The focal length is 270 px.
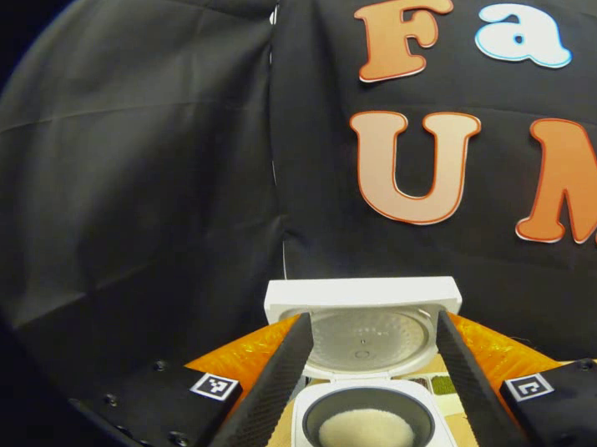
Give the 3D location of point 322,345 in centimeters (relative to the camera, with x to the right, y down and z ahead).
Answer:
(2.3, 19.8, 34.6)

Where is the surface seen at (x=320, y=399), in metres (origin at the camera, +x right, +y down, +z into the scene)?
(0.009, 0.343, 0.367)

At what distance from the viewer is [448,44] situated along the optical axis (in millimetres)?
414

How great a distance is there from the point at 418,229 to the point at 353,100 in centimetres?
43.2

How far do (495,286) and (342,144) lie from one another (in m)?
0.598

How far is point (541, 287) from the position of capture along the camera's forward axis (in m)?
0.405

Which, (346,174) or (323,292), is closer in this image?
(323,292)

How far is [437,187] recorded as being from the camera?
21.36 inches

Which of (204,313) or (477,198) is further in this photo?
(204,313)

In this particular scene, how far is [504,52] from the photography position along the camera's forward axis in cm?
32.8

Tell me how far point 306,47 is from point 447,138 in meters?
0.585

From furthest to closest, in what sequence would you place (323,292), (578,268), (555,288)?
(555,288) → (578,268) → (323,292)

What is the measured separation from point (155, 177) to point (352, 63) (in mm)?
607

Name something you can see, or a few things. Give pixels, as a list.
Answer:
- white rice cooker (378, 439)

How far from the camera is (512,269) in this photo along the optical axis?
1.475 feet

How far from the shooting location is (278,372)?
9.9 centimetres

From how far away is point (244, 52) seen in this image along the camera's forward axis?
0.669m

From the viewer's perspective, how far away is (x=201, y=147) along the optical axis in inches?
25.16
